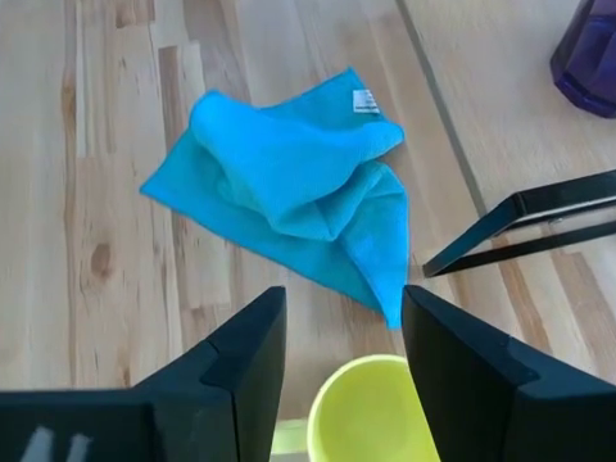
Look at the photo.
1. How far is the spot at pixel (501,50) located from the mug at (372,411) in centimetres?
about 23.4 cm
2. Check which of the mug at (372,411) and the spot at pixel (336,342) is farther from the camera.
the spot at pixel (336,342)
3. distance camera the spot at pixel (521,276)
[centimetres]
about 34.3 cm
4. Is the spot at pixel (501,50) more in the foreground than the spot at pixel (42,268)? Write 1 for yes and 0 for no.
1
